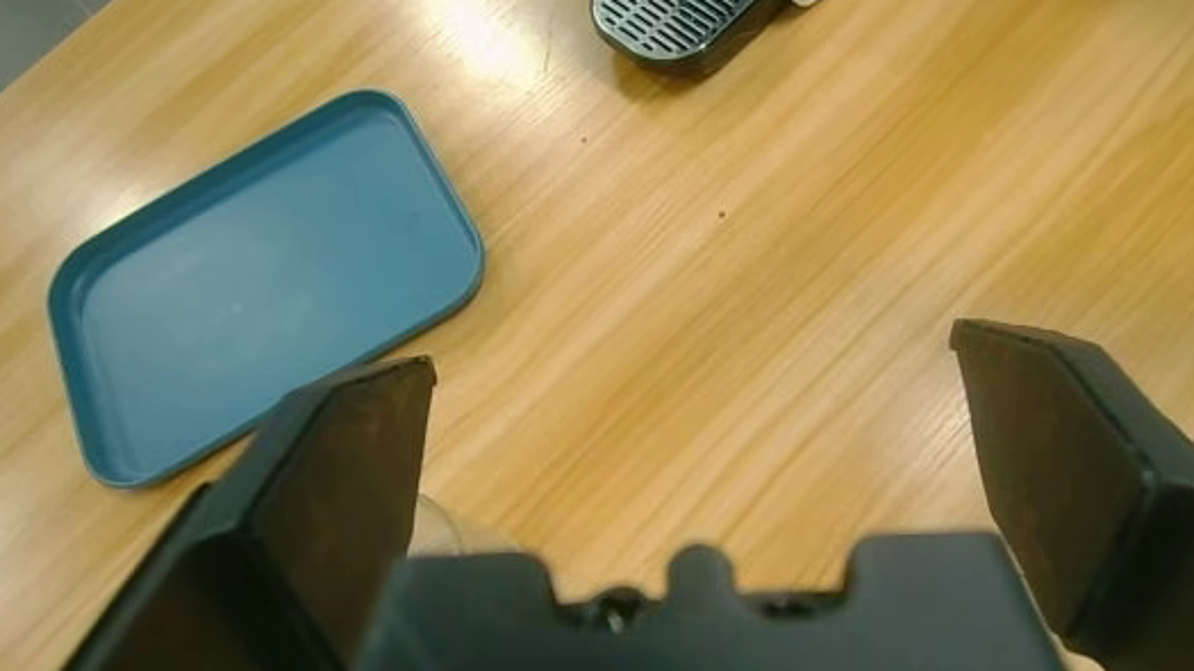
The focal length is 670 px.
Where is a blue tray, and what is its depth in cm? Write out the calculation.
Position in the image: (328, 242)
Endpoints: (69, 391), (444, 176)
Size in pixels = √((444 − 69)² + (391 − 176)²) = 432 px
Physical size ≈ 24.3 cm
Depth = focal length × physical size ÷ size in pixels = 670 × 24.3 ÷ 432 = 37.7 cm
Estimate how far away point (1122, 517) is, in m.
0.077
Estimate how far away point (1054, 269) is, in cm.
33.6
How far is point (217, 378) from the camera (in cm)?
37.4
